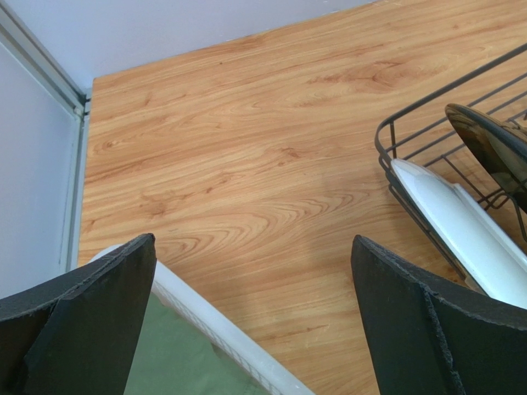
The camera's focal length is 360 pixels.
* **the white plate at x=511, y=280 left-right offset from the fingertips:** 0.138m right
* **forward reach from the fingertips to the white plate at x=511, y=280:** 0.008m
